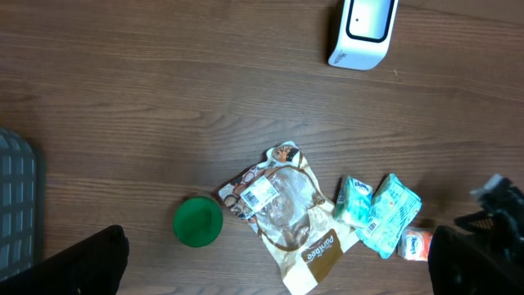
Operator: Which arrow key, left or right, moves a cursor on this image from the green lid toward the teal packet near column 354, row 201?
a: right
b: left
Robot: a
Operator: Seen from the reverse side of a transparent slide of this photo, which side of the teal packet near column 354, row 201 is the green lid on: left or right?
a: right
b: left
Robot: a
